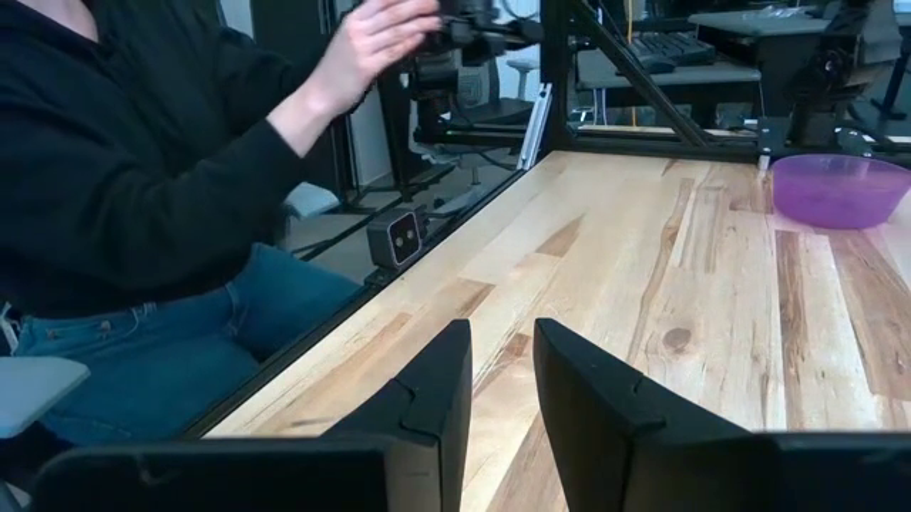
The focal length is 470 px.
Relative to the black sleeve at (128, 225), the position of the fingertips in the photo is lower.
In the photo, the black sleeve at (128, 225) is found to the left of the gripper.
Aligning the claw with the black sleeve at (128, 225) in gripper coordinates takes 12.2in to the left and 2.5in down.
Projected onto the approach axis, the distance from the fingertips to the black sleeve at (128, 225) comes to 12.0in.
